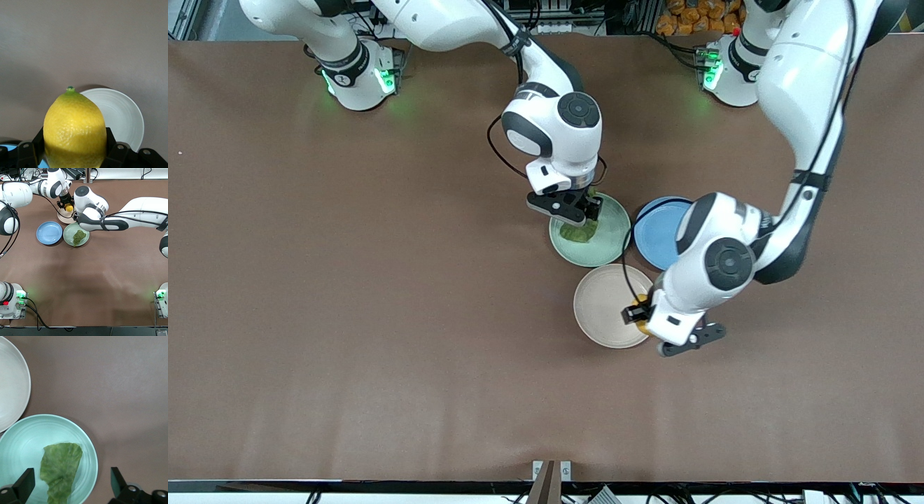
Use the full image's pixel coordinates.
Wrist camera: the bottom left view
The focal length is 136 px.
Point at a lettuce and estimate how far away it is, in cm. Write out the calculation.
Pixel: (61, 467)
Endpoints: (40, 469), (75, 476)
Size in pixels = √((75 − 40)² + (476 − 469)²) = 36 px
Physical size ≈ 6.8 cm
Depth = focal length × physical size / size in pixels = 136 × 6.8 / 36 = 25.7 cm
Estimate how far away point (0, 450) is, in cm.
24.4
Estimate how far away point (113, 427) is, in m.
0.267
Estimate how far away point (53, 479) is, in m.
0.252
